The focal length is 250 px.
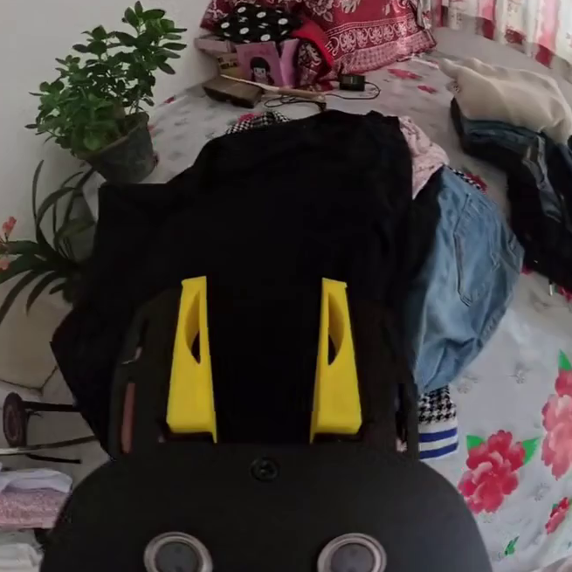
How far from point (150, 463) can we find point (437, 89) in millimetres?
1258

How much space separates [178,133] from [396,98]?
2.561 ft

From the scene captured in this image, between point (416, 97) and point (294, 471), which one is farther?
point (416, 97)

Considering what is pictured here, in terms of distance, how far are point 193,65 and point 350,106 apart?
68.2cm

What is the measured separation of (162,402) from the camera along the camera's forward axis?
0.208 ft

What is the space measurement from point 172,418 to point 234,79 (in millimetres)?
1011

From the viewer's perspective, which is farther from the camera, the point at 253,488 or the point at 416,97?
the point at 416,97

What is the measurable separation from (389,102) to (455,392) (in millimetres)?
890

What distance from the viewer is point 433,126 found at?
0.60m

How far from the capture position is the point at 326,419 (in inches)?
2.51

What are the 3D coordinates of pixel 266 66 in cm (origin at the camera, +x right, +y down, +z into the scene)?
(-5.3, -74.0, 62.8)

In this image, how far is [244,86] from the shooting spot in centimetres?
66.4

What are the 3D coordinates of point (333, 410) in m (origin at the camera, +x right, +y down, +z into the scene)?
(0.014, 0.036, 0.066)

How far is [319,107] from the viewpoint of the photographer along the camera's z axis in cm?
62.5

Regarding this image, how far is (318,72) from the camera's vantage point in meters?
0.66

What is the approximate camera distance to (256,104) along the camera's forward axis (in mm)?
665

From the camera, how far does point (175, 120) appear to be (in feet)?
2.25

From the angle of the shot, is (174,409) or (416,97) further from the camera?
(416,97)

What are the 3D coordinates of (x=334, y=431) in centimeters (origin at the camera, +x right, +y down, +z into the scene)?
(1.5, 4.2, 6.3)

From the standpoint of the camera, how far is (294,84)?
0.70 m

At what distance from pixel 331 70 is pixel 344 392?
3.374 feet
